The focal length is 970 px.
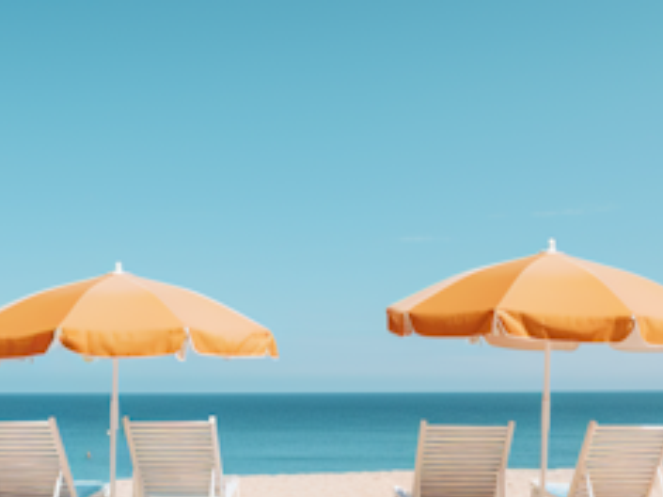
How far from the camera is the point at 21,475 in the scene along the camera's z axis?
6752 mm

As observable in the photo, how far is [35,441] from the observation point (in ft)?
21.6

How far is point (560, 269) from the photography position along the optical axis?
21.1 ft

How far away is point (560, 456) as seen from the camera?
37678mm

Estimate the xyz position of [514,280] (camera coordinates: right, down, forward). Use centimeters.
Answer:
(116, 20, 625)

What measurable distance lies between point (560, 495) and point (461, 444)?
99 cm

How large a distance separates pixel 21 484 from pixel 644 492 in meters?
4.24

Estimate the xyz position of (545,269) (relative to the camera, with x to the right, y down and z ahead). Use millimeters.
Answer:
(1391, 136, 6431)

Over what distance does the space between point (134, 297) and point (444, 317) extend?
206 centimetres

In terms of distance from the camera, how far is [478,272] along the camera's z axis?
6742mm

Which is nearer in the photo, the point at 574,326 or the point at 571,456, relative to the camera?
the point at 574,326

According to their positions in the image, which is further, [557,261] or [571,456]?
[571,456]

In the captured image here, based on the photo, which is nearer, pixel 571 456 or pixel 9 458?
pixel 9 458

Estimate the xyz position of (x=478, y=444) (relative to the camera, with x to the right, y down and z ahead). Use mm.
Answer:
(942, 1264, 6457)

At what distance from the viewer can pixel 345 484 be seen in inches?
456

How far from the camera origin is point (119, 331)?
20.3 ft

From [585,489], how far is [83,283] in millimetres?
3704

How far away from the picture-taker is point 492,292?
6222 mm

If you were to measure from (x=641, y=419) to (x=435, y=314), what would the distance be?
7741 cm

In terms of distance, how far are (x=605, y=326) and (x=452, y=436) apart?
1227 mm

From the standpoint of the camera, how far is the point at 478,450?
255 inches
